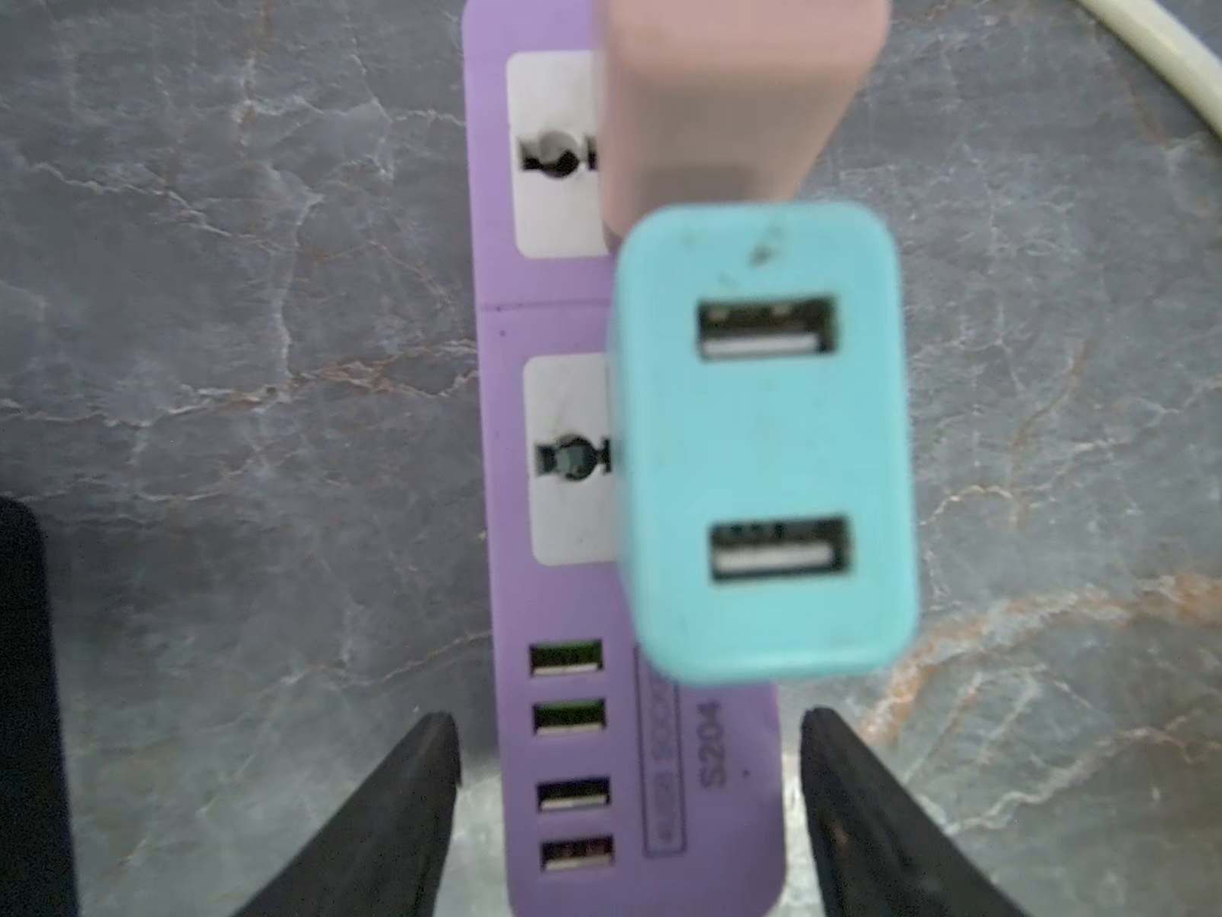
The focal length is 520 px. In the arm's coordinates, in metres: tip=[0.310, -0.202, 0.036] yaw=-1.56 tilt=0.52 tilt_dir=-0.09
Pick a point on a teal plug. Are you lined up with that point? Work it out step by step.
Teal plug: pixel (761, 444)
Where the gripper would land: (616, 748)
Offset right in the picture ≈ 0.010 m
Offset up in the picture ≈ 0.048 m
Picture right, in the arm's axes = (cos(yaw), sin(yaw)) = (cos(-1.56), sin(-1.56)) = (0.011, -1.000)
Picture up, in the arm's axes = (-sin(yaw), cos(yaw)) = (1.000, 0.011)
Move = offset right × picture right + offset up × picture up = 0.010 × (0.011, -1.000) + 0.048 × (1.000, 0.011) = (0.048, -0.009) m
Goal = tip + move = (0.310, -0.202) + (0.048, -0.009) = (0.358, -0.211) m
Length of the move = √(0.048² + (-0.009)²) = 0.049 m
Lined up (within 0.02 m)? 0.049 ≥ 0.02, so no
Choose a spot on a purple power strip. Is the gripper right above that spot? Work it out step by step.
Purple power strip: pixel (567, 612)
Where the gripper would land: (616, 748)
Offset right in the picture ≈ -0.009 m
Offset up in the picture ≈ 0.024 m
Picture right, in the arm's axes = (cos(yaw), sin(yaw)) = (cos(-1.56), sin(-1.56)) = (0.011, -1.000)
Picture up, in the arm's axes = (-sin(yaw), cos(yaw)) = (1.000, 0.011)
Move = offset right × picture right + offset up × picture up = -0.009 × (0.011, -1.000) + 0.024 × (1.000, 0.011) = (0.024, 0.009) m
Goal = tip + move = (0.310, -0.202) + (0.024, 0.009) = (0.334, -0.193) m
Length of the move = √(0.024² + 0.009²) = 0.026 m
Lined up (within 0.02 m)? 0.026 ≥ 0.02, so no
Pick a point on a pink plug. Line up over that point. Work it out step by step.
Pink plug: pixel (735, 86)
Where the gripper would land: (616, 748)
Offset right in the picture ≈ 0.008 m
Offset up in the picture ≈ 0.078 m
Picture right, in the arm's axes = (cos(yaw), sin(yaw)) = (cos(-1.56), sin(-1.56)) = (0.011, -1.000)
Picture up, in the arm's axes = (-sin(yaw), cos(yaw)) = (1.000, 0.011)
Move = offset right × picture right + offset up × picture up = 0.008 × (0.011, -1.000) + 0.078 × (1.000, 0.011) = (0.078, -0.007) m
Goal = tip + move = (0.310, -0.202) + (0.078, -0.007) = (0.388, -0.209) m
Length of the move = √(0.078² + (-0.007)²) = 0.078 m
Lined up before the move (within 0.02 m)? 0.078 ≥ 0.02, so no
